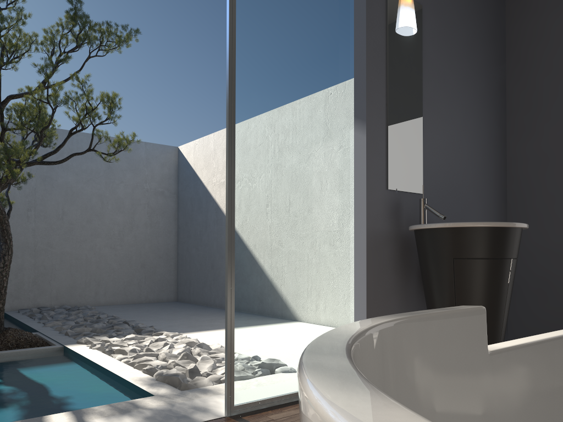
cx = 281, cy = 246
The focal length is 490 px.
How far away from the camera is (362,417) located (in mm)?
240

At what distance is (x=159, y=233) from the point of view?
27.7 ft

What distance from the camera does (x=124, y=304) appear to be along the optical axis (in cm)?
801

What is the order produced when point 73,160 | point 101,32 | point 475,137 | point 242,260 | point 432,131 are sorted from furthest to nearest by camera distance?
point 73,160, point 101,32, point 475,137, point 432,131, point 242,260

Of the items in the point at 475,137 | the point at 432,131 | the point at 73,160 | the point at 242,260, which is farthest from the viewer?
the point at 73,160

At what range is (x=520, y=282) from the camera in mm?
3836

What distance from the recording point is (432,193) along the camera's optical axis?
130 inches

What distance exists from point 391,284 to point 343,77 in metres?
1.31

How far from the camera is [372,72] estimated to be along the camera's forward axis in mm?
2956

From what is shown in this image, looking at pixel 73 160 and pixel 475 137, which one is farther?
pixel 73 160

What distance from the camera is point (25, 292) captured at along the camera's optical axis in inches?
281

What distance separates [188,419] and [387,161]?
188 centimetres

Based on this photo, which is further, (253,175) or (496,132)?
(496,132)

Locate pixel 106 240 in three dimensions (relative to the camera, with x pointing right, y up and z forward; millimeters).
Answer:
(-2829, 95, 7882)

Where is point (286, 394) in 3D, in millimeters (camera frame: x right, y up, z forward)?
(25, -807, 2639)

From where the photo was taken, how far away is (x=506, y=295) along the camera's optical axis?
2.63 m

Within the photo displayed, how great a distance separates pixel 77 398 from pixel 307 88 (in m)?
2.26

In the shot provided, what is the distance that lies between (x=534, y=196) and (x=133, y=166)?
6.33 m

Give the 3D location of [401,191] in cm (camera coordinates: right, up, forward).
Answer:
(76, 35, 311)

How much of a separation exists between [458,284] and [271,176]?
1162 millimetres

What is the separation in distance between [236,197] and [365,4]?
4.88 ft

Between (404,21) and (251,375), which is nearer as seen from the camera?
(251,375)

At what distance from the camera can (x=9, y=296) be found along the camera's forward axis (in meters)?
7.02
